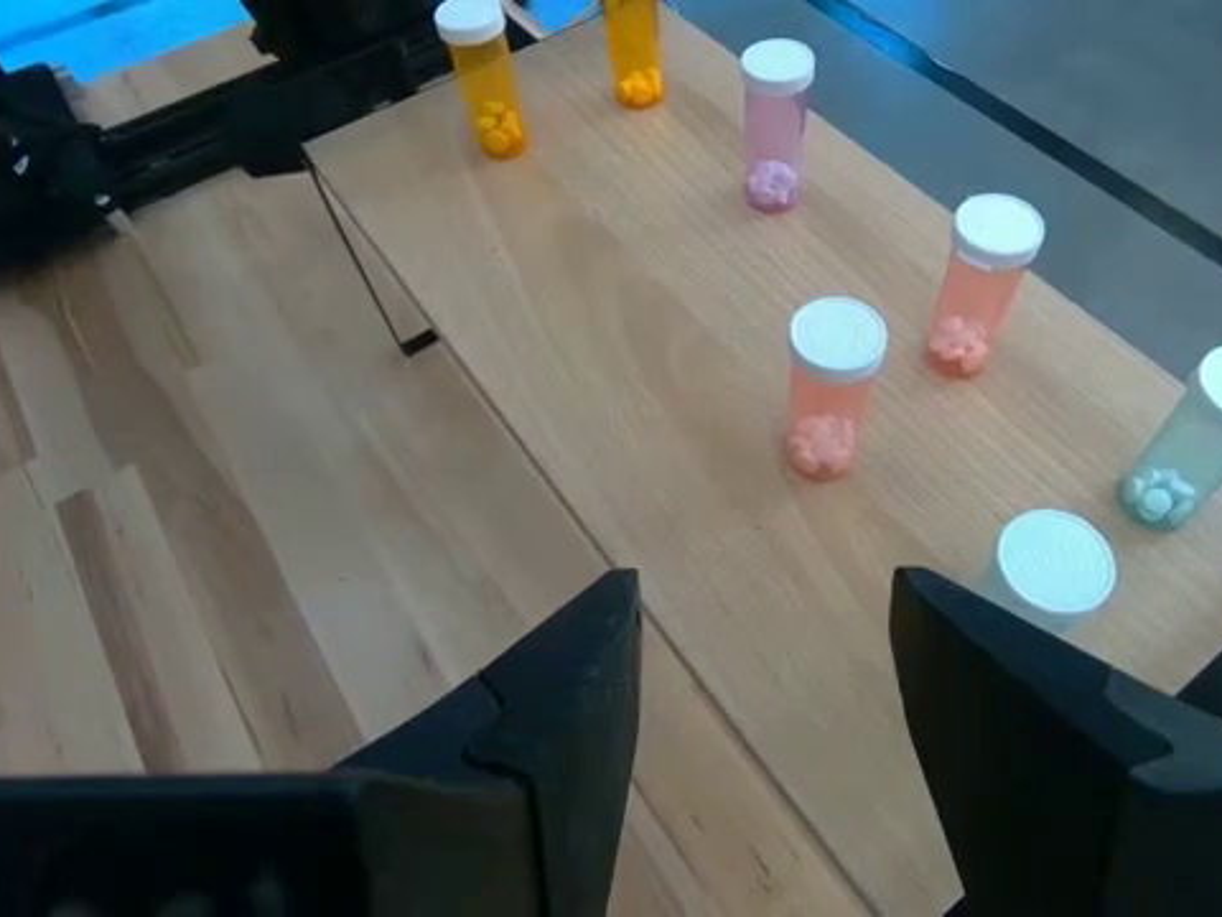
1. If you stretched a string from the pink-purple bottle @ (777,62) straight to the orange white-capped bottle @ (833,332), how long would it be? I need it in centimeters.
12.7 cm or so.
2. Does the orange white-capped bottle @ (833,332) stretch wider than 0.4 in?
Yes.
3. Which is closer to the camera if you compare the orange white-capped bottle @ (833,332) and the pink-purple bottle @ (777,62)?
The orange white-capped bottle is closest.
